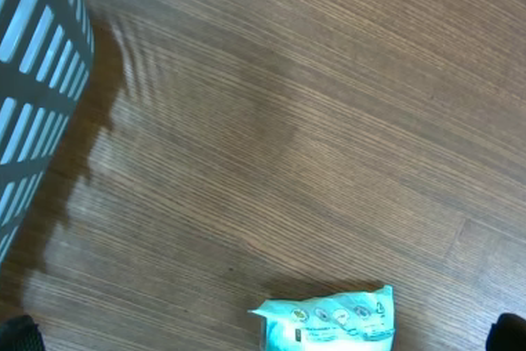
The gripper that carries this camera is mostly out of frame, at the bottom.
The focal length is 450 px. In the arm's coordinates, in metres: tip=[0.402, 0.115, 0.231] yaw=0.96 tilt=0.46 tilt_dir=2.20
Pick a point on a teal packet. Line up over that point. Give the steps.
Teal packet: pixel (326, 344)
Going straight down, the gripper lands at: (213, 218)
Error right in the picture ≈ 0.077 m
Error up in the picture ≈ -0.086 m
Picture right, in the arm's axes = (cos(yaw), sin(yaw)) = (cos(0.96), sin(0.96)) = (0.574, 0.819)
Picture up, in the arm's axes = (-sin(yaw), cos(yaw)) = (-0.819, 0.574)
Move = error right × picture right + error up × picture up = 0.077 × (0.574, 0.819) + (-0.086) × (-0.819, 0.574) = (0.115, 0.014) m
Target = tip + move = (0.402, 0.115) + (0.115, 0.014) = (0.517, 0.129) m
Length of the move = √(0.115² + 0.014²) = 0.116 m
Lined up to begin with (within 0.02 m)? 0.116 ≥ 0.02, so no
